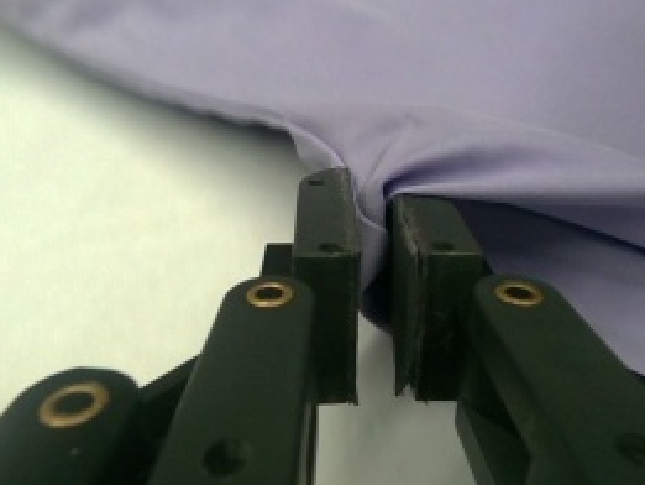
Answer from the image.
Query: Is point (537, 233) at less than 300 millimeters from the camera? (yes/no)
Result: Yes.
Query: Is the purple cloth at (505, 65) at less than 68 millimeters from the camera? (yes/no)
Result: No.
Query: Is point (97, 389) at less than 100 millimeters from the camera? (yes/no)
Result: Yes.
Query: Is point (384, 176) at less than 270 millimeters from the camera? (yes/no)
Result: Yes.
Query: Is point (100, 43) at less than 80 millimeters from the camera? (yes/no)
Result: No.
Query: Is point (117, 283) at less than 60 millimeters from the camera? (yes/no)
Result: No.
